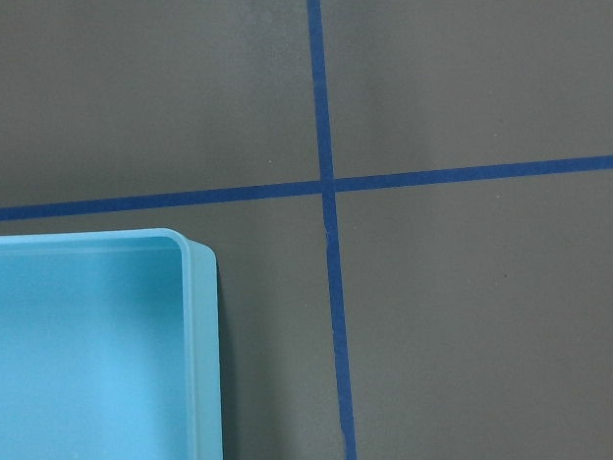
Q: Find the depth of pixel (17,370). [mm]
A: 346 millimeters.
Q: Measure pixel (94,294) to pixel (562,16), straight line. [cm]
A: 42.0 centimeters.
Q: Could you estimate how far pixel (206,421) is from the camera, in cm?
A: 28.2 centimeters.
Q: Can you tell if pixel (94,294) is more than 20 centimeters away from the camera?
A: Yes.
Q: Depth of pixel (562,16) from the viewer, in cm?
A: 34.9 centimeters.
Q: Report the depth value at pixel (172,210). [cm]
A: 35.2 centimeters.
